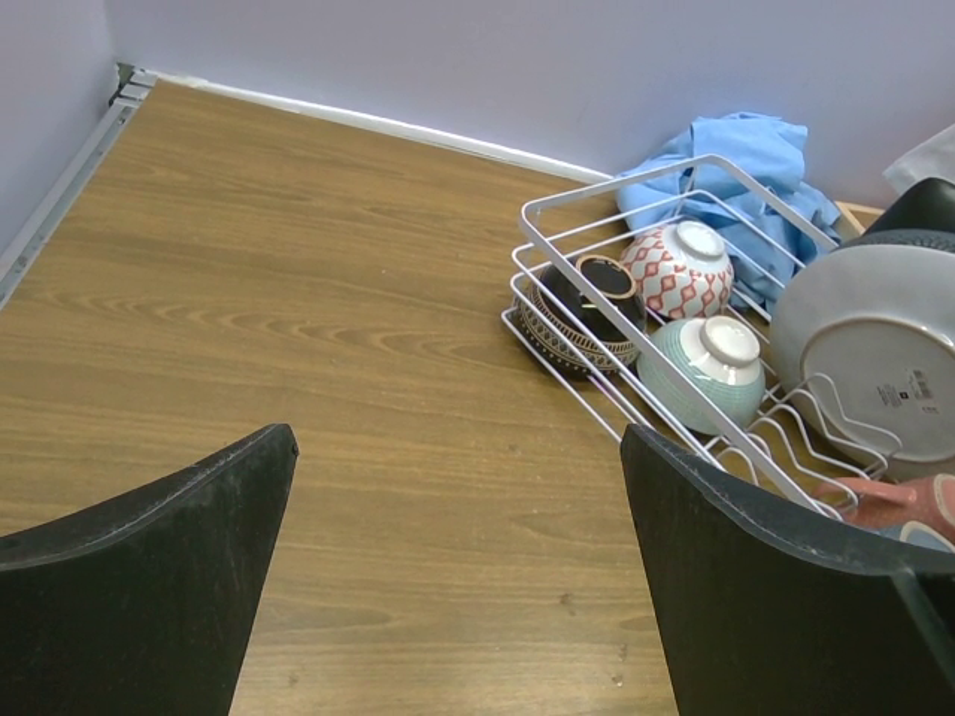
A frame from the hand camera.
Judging by the picture, is the mug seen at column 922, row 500 right of the gripper or left of it?
A: right
B: left
A
For reaching the mug, does the white round plate seen at column 863, row 316 go up or down in the picture?
A: down
B: up
A
Determine whether the gripper fingers lie to the left or right of the white round plate seen at column 863, row 316 in image coordinates.
A: right
B: left
B
Is the gripper's fingertip position past the mug after moving 180 millimetres forward?
A: Yes
B: No
A
